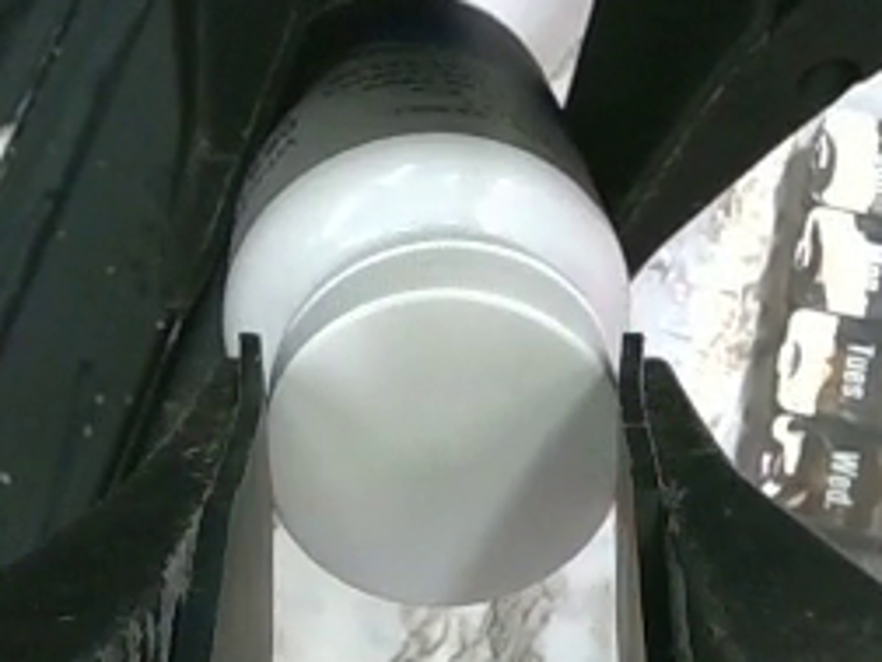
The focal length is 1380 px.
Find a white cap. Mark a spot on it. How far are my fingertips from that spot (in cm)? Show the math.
Where the fingertips would meet: at (460, 396), depth: about 14.9 cm
White cap: at (442, 415), depth: about 14.2 cm
Forward = object depth - fingertip depth = 14.2 - 14.9 = -0.7 cm
Right of the fingertips: about -0.2 cm
Down from the fingertips: about 0.1 cm
Distance = sqrt(forward^2 + right^2 + down^2) = sqrt((-0.7)^2 + (-0.2)^2 + 0.1^2) = 0.7 cm
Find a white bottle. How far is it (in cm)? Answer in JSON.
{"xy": [425, 274], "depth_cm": 14.2}
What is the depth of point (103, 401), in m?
0.37
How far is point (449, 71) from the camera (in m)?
0.18
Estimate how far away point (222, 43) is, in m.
0.17
